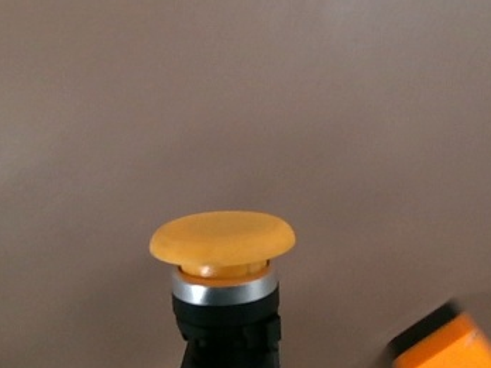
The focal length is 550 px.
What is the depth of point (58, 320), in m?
0.526
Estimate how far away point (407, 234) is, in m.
0.484
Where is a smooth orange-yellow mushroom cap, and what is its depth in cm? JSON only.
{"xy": [222, 243], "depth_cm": 13.6}
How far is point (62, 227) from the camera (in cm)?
50.1
